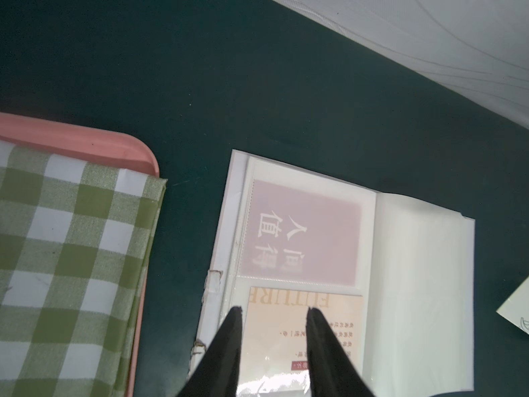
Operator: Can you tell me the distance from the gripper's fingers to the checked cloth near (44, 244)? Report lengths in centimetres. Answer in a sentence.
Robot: The distance separating the checked cloth near (44, 244) from the fingertips is 19.3 cm.
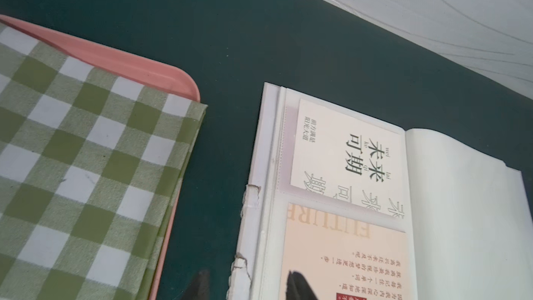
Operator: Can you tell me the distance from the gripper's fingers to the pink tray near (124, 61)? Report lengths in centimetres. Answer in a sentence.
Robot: The distance separating the pink tray near (124, 61) from the fingertips is 24.3 cm.
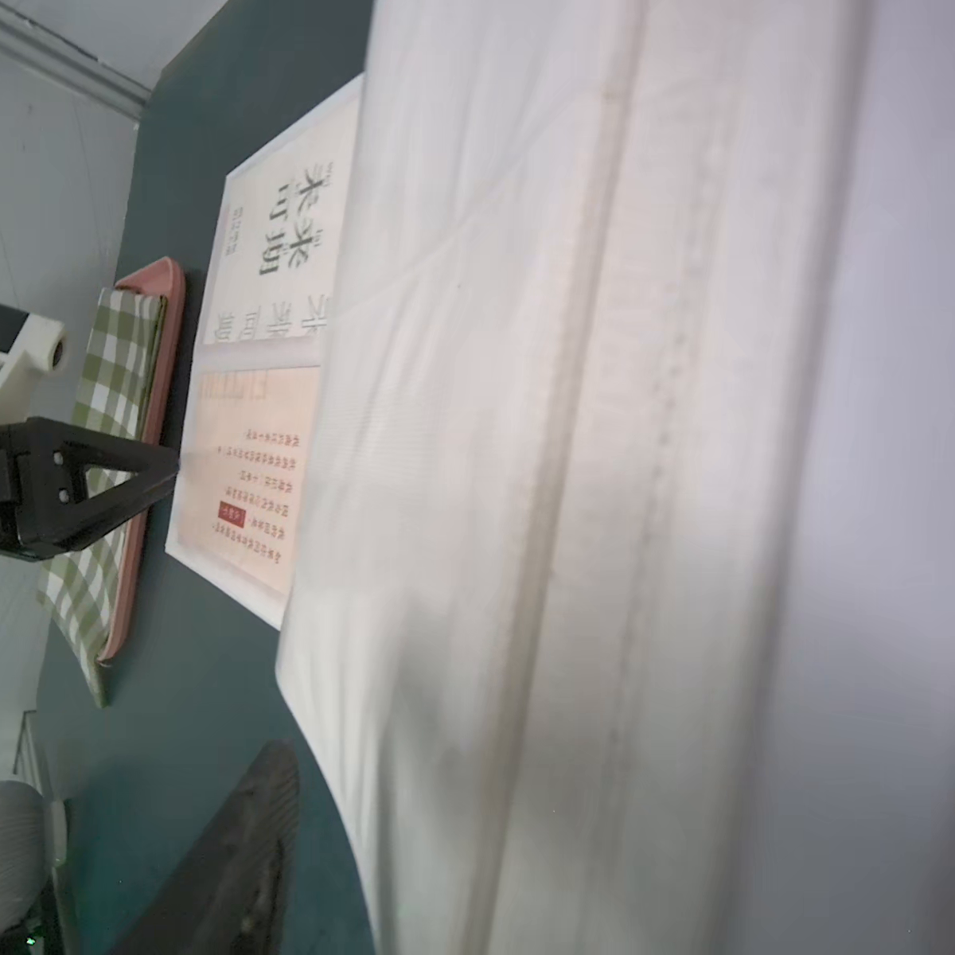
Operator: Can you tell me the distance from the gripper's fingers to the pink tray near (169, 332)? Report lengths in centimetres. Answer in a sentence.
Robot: The distance separating the pink tray near (169, 332) from the fingertips is 38.2 cm.
